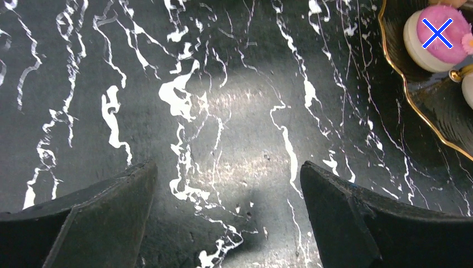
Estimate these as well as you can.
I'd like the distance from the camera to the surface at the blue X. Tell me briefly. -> I'd say 231 millimetres.
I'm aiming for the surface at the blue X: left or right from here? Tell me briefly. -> For the surface at the blue X, it's right.
